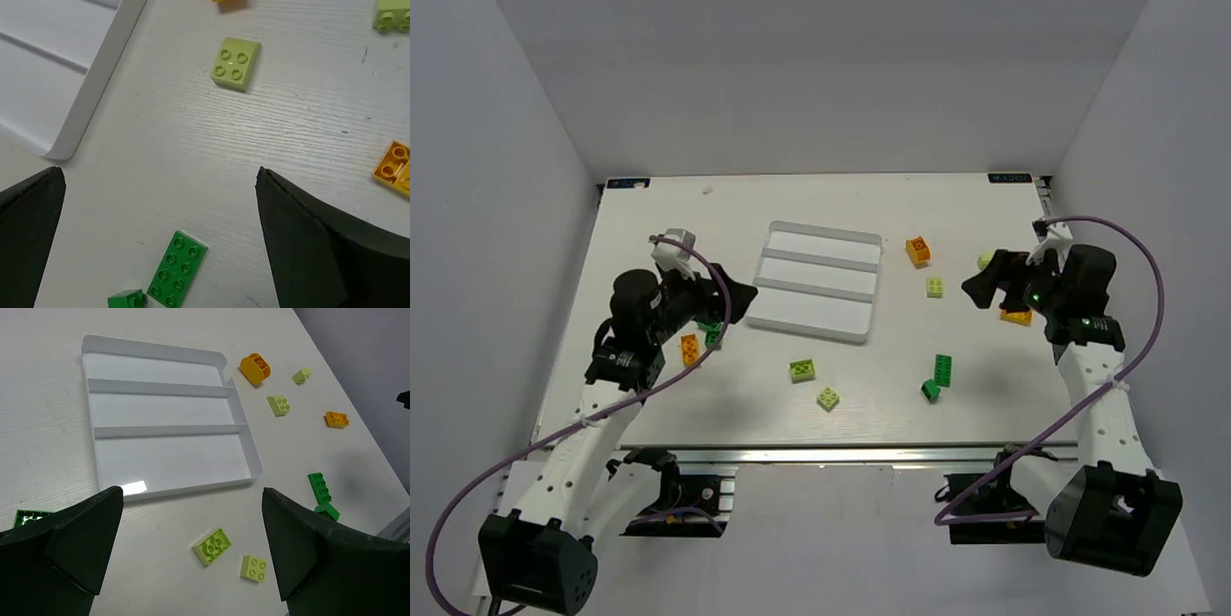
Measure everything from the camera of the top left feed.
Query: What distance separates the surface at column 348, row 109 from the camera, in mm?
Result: 313mm
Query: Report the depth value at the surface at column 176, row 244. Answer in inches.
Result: 12.9in
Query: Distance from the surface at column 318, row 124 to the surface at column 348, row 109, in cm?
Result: 2.7cm
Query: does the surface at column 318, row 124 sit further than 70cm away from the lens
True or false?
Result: false
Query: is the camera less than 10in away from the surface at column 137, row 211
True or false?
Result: false
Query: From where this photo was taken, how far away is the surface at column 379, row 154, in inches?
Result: 11.9in
